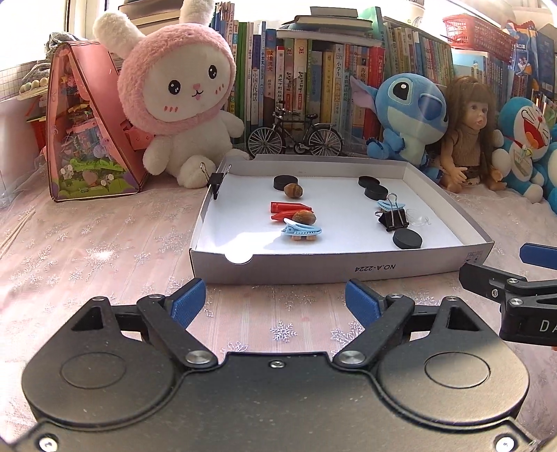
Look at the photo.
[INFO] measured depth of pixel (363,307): 11.0cm
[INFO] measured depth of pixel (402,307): 8.6cm
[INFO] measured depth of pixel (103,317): 7.0cm
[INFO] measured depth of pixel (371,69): 42.2cm
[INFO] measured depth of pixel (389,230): 27.3cm
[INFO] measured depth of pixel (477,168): 41.2cm
